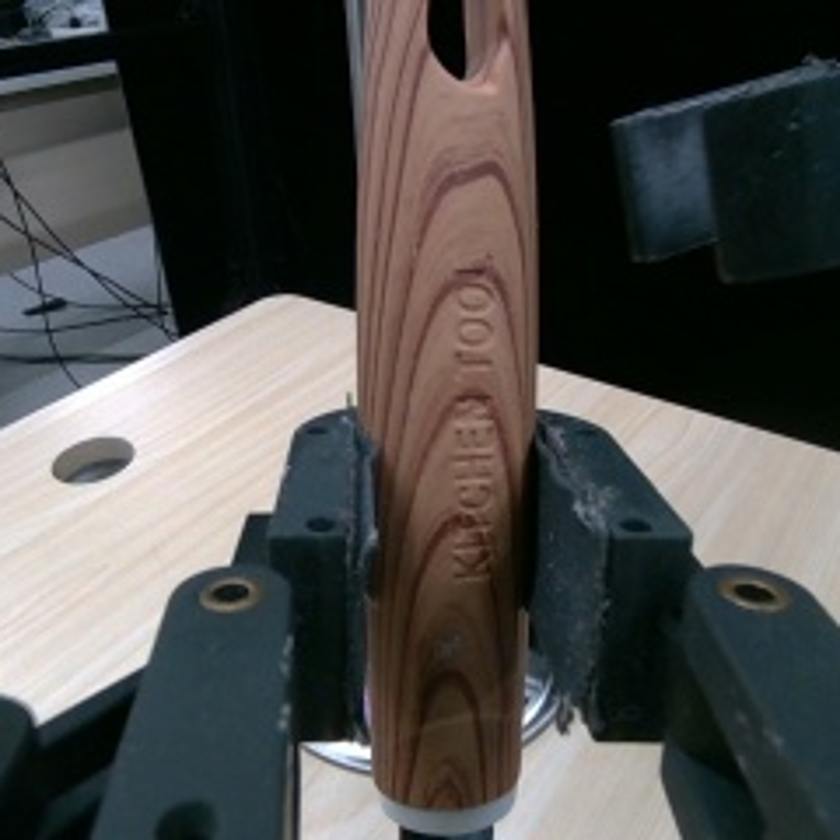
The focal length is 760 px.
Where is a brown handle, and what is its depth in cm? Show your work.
Position in the image: (449, 253)
Edges: (362, 409), (533, 409)
Size in pixels = 533 - 362 = 171 px
True size ≈ 1.9 cm
Depth = focal length * true size / size in pixels = 760 * 1.9 / 171 = 8.4 cm
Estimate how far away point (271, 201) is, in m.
1.332
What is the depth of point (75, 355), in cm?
185.4
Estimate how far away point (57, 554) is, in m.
0.385
